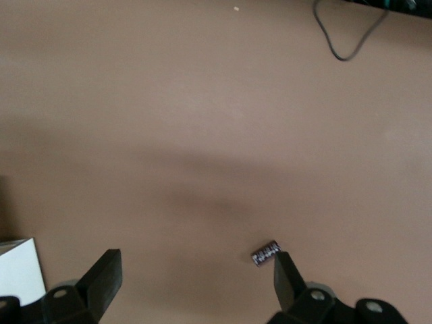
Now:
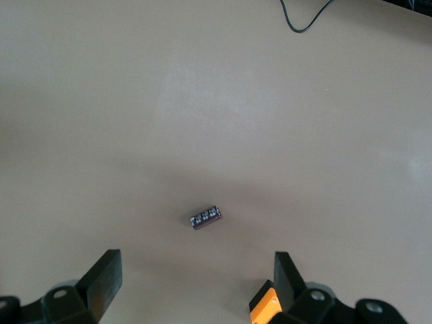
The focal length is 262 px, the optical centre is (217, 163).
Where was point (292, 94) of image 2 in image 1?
[341, 123]
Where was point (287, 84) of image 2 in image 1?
[335, 113]
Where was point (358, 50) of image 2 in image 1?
[405, 72]
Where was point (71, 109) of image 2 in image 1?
[120, 159]
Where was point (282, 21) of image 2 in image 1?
[326, 51]
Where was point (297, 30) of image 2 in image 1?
[342, 59]
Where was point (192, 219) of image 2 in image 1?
[252, 255]
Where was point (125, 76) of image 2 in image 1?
[171, 121]
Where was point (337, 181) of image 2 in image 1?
[391, 204]
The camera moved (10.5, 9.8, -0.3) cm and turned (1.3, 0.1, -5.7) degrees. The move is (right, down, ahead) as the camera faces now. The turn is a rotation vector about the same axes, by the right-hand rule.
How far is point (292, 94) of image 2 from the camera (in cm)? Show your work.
Match in image 1: (341, 123)
Lens distortion: small
With the camera's turn undone = (341, 123) rotated by (-1.3, -0.1, 5.7) degrees = (343, 142)
Disparity in x = 343 - 292 = 51 px
Pixels from centre = 343 - 217 = 126 px
Depth = (focal length * move right - pixels from centre * move ahead) / disparity = (262 * 10.5 - 126 * (-0.3)) / 51 = (2751 - (-37.8)) / 51 = 2788.8 / 51 = 54.7 cm
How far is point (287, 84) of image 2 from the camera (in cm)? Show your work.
Match in image 1: (335, 113)
Lens distortion: small
With the camera's turn undone = (335, 113) rotated by (-1.3, -0.1, 5.7) degrees = (338, 131)
Disparity in x = 338 - 287 = 51 px
Pixels from centre = 338 - 217 = 121 px
Depth = (focal length * move right - pixels from centre * move ahead) / disparity = (262 * 10.5 - 121 * (-0.3)) / 51 = (2751 - (-36.3)) / 51 = 2787.3 / 51 = 54.7 cm
